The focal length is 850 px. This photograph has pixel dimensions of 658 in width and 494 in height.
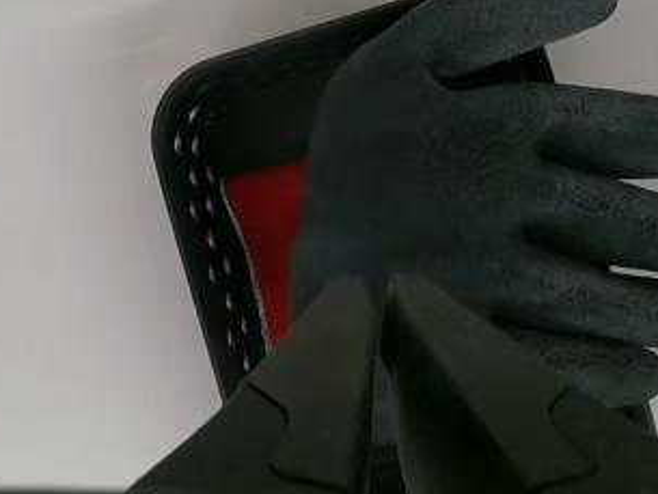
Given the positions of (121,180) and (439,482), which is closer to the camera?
(439,482)

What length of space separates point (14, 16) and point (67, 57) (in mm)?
30

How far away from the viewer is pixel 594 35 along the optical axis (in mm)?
308

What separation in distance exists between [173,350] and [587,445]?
28.6 centimetres

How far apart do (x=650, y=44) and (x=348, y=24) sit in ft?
0.385

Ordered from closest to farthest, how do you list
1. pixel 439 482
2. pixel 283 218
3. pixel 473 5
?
pixel 439 482 → pixel 473 5 → pixel 283 218

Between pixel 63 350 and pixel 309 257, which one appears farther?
pixel 63 350

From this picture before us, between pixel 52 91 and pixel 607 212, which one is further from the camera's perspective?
pixel 52 91

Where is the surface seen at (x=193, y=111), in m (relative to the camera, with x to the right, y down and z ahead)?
(-0.048, -0.048, 0.293)

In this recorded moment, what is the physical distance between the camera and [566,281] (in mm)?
242

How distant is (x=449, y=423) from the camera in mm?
77

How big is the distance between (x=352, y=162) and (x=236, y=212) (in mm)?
80

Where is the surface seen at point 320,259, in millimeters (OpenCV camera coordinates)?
(-3, 4, 258)

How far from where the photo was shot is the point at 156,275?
0.337 metres

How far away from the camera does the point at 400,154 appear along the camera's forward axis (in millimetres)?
247

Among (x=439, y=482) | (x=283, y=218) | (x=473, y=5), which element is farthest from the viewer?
(x=283, y=218)

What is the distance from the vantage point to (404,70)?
9.61 inches

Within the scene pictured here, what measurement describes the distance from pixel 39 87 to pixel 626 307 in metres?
0.240

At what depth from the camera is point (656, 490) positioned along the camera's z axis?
2.34 inches

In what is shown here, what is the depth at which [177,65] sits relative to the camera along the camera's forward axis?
1.084ft

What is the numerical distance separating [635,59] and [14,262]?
0.257 meters

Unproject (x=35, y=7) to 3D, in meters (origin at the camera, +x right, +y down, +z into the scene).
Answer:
(-0.122, -0.100, 0.337)

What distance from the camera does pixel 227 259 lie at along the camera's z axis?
1.011 feet
